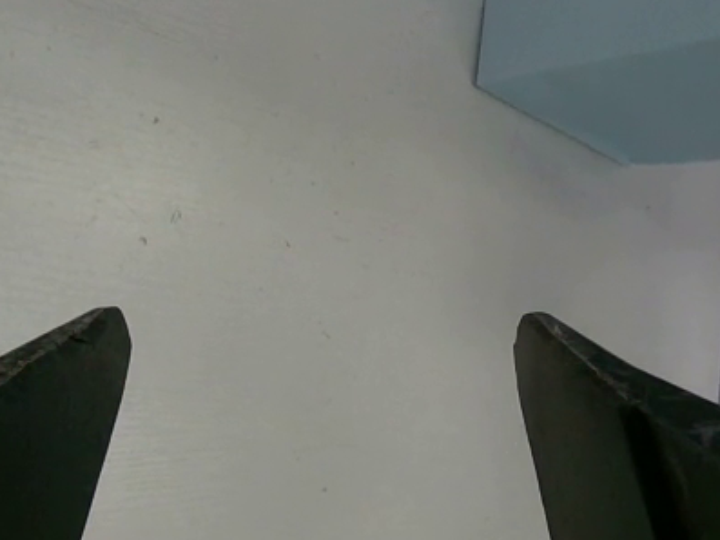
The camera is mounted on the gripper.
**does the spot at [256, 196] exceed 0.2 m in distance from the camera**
yes

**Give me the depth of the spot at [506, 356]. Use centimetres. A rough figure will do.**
51 cm from the camera.

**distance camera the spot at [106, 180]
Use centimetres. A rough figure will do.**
Estimated at 31 cm.

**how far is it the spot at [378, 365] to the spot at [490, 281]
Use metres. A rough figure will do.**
Roughly 0.11 m.

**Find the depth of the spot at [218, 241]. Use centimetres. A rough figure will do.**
35 cm or so.

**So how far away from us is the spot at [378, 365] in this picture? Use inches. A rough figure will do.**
Around 17 in.

